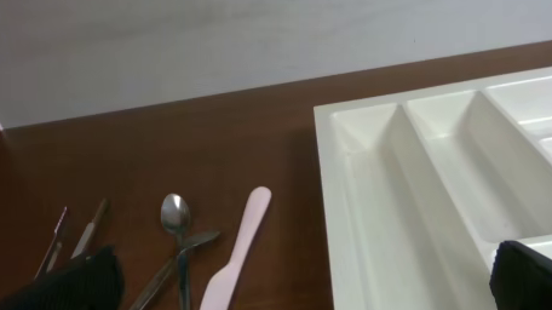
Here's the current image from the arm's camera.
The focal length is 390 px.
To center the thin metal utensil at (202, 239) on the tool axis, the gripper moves 0.096 metres left and 0.174 metres down.
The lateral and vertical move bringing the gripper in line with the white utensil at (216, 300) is 0.070 metres left and 0.175 metres down.
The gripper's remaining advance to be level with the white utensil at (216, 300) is 0.135 metres.
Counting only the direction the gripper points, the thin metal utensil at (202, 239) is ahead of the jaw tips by 0.200 metres.
